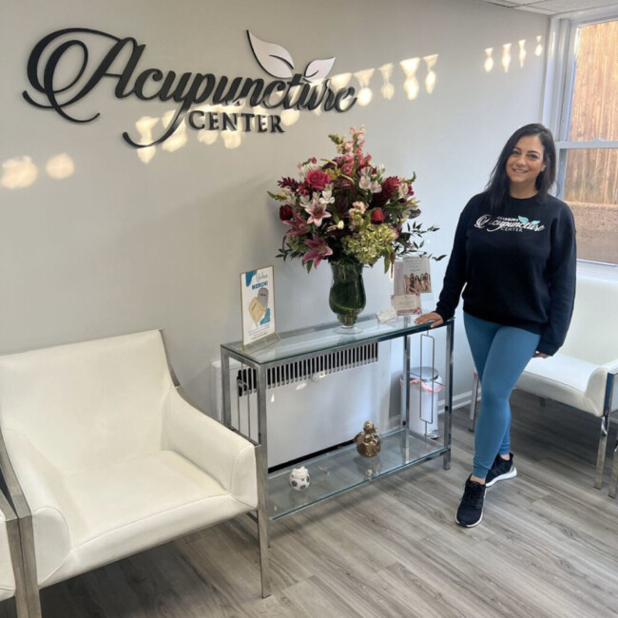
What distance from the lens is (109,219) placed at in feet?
7.99

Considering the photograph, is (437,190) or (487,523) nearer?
(487,523)

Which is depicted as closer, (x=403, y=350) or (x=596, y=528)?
(x=596, y=528)

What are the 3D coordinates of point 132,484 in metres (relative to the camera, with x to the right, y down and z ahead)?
(-0.59, 0.58, 2.16)

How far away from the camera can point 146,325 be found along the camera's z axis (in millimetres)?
2602

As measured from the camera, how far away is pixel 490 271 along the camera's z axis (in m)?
2.66

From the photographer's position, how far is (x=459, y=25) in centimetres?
331

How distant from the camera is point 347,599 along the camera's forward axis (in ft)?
7.29

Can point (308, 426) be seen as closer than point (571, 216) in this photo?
No

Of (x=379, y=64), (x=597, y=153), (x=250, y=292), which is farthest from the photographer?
(x=597, y=153)

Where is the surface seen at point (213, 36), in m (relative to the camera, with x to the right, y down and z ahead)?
(-0.37, -1.06, 2.52)

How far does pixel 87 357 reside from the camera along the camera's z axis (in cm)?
233

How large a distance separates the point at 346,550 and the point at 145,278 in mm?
1316

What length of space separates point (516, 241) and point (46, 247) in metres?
1.78

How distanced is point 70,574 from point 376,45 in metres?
2.51

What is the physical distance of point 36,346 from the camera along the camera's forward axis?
236 cm

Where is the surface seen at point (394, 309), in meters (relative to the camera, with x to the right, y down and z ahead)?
(0.38, 0.00, 2.92)

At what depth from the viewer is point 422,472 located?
3125 mm

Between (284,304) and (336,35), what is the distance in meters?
1.21

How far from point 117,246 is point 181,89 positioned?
646 mm

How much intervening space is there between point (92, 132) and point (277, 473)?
5.21 ft

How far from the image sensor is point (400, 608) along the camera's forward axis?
2.18 meters

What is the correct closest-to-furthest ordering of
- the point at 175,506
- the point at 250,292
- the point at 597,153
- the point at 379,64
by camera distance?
the point at 175,506, the point at 250,292, the point at 379,64, the point at 597,153
